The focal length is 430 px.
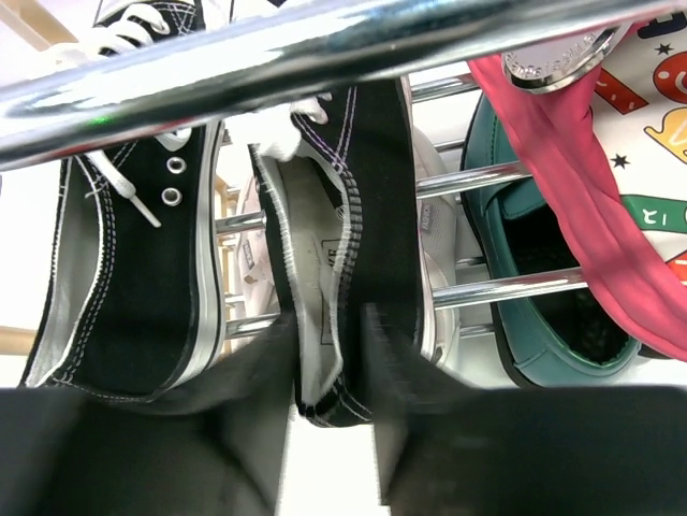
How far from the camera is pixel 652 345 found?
156 mm

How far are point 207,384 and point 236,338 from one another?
5.48 inches

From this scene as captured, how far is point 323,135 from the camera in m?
0.16

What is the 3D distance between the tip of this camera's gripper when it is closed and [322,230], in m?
0.04

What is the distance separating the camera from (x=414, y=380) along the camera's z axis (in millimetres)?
82

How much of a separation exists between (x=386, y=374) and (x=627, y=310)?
0.12 metres

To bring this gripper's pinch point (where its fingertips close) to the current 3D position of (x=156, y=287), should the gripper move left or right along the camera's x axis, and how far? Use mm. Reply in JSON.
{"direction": "left", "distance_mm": 73}

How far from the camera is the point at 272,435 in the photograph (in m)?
0.10

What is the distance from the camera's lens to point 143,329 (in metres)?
0.17

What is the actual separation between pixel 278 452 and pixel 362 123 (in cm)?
12.4

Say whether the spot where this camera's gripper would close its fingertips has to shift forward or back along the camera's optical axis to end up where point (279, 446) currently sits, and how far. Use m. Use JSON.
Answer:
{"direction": "back", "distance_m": 0.041}

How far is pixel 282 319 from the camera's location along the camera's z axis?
127 mm

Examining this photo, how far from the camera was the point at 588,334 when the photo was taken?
231 millimetres

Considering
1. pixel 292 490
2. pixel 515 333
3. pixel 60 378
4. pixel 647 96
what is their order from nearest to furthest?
pixel 60 378, pixel 647 96, pixel 515 333, pixel 292 490

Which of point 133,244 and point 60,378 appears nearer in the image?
point 60,378

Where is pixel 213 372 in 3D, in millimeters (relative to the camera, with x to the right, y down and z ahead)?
(-28, 23, 88)

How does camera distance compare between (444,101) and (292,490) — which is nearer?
(292,490)

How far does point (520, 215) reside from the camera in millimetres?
282

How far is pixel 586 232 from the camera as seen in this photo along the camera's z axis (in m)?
0.17

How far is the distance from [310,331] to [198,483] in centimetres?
8.2

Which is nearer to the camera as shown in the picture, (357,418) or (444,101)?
(357,418)

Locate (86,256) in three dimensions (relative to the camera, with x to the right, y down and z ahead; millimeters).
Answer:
(-99, -2, 161)

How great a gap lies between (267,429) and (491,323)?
0.994 feet

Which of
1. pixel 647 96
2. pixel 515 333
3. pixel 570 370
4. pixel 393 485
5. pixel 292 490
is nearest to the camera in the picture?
pixel 393 485

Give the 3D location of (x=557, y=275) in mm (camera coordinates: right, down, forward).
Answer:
(94, 7, 188)

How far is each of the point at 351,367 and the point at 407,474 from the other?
7.6 centimetres

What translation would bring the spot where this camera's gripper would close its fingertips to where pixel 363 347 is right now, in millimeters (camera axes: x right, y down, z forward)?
(11, 7, -20)
